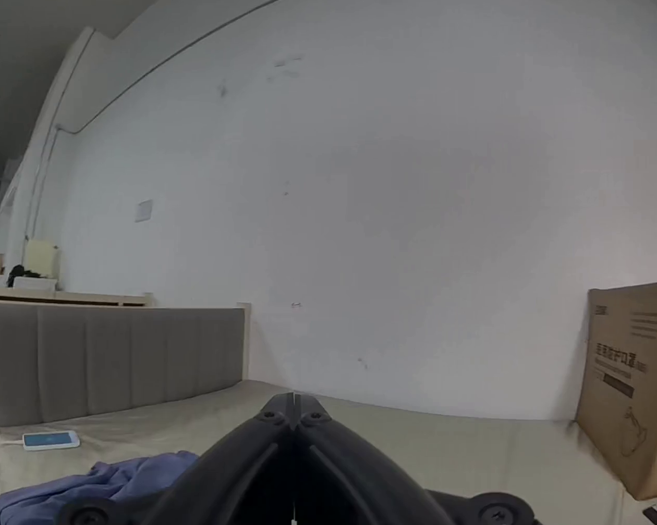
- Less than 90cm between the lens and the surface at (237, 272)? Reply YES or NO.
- NO
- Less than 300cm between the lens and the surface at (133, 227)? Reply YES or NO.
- YES
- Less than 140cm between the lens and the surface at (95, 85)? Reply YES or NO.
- NO
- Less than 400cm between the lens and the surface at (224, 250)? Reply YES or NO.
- YES
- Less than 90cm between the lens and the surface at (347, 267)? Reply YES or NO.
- NO
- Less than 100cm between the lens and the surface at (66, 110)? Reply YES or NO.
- NO
